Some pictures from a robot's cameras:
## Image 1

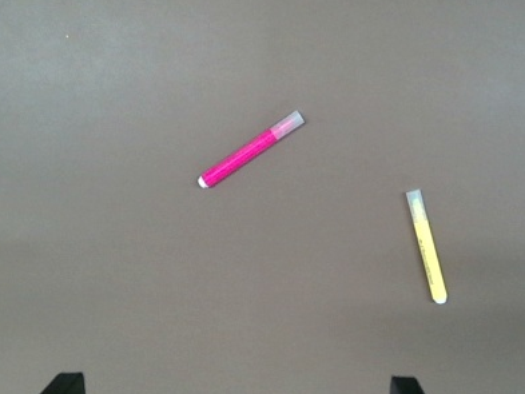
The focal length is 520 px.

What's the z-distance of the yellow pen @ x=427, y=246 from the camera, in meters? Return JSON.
{"estimate_m": 0.576}

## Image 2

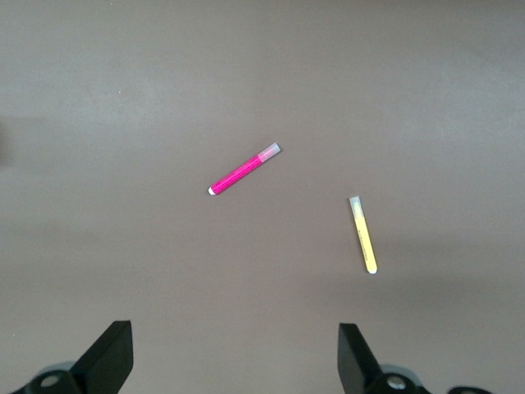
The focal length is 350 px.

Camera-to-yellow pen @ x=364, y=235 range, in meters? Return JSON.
{"estimate_m": 0.581}

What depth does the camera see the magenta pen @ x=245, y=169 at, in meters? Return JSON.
{"estimate_m": 0.572}

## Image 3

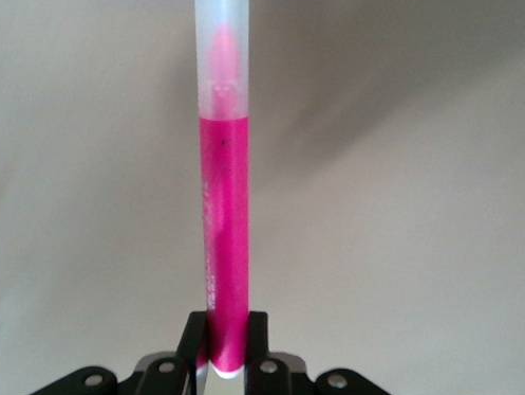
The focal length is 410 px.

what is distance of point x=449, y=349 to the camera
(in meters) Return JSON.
{"estimate_m": 0.381}

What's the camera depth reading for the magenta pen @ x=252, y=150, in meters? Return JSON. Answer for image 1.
{"estimate_m": 0.572}

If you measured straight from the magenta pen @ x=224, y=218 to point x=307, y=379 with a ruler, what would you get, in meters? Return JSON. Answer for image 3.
{"estimate_m": 0.055}

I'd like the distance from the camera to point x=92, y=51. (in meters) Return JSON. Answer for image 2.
{"estimate_m": 0.562}

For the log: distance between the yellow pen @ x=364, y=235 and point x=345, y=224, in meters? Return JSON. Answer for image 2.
{"estimate_m": 0.036}

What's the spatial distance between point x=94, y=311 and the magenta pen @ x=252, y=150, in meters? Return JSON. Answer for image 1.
{"estimate_m": 0.266}

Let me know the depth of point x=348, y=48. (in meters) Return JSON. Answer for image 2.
{"estimate_m": 0.555}

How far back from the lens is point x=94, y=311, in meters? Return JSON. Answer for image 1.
{"estimate_m": 0.611}

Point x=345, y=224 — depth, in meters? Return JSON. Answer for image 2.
{"estimate_m": 0.586}

